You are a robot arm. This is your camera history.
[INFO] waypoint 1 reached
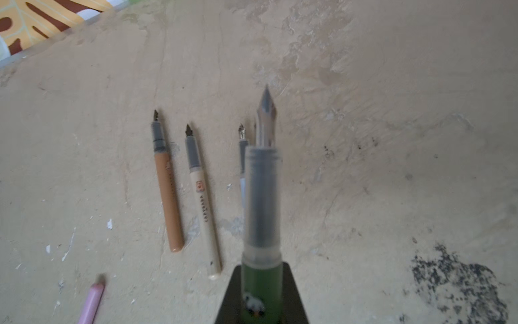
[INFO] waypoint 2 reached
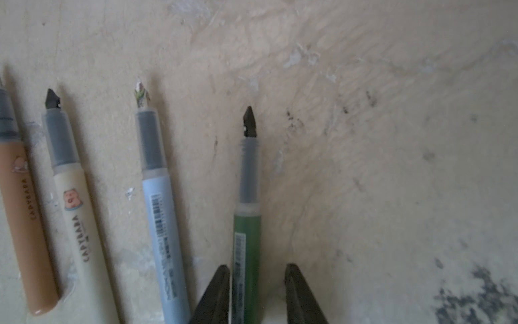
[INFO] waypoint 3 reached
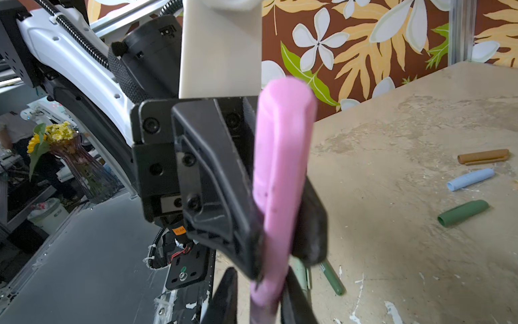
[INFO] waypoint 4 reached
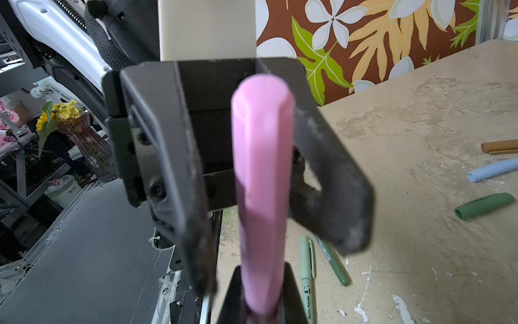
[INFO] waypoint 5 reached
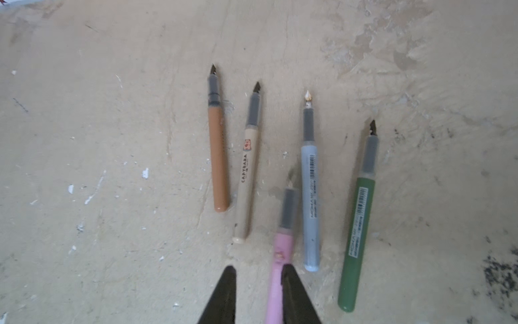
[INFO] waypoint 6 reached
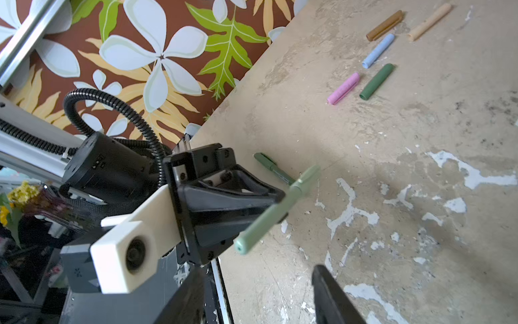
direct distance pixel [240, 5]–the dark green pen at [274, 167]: 48 cm.
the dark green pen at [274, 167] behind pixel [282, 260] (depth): 7 cm.
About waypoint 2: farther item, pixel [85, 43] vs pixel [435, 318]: Pixel [85, 43].
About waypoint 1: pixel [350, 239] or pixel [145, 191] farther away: Pixel [145, 191].
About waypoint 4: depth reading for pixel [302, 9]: 53 cm.
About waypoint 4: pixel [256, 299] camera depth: 7 cm.
